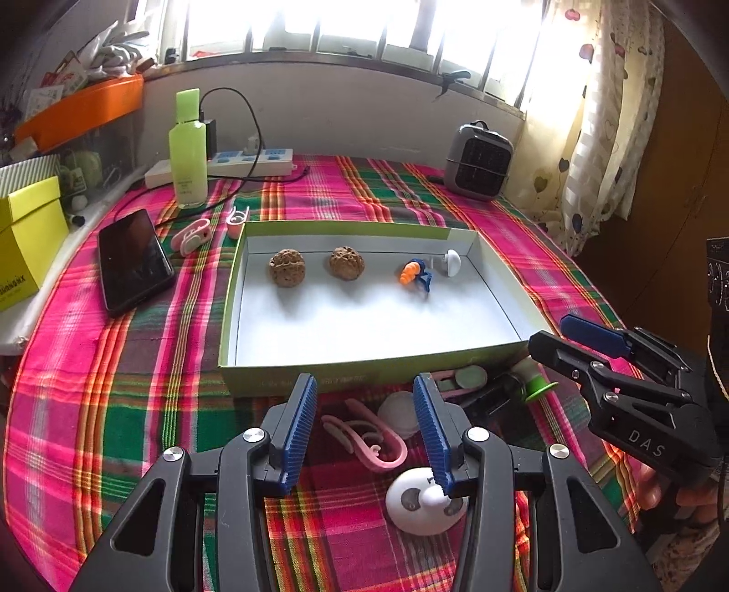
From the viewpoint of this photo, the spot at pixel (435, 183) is 47.5 centimetres away.
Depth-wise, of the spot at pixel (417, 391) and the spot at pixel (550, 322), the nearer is the spot at pixel (417, 391).
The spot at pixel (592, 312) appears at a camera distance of 28.5 centimetres.
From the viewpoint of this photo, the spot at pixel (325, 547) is 10.5 centimetres away.
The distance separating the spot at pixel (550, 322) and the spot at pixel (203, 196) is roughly 44.0 centimetres.
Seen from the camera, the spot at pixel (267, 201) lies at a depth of 31.2 centimetres.
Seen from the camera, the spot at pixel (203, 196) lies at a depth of 29.7 centimetres.
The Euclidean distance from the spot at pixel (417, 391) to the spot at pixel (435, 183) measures 46.7 centimetres.
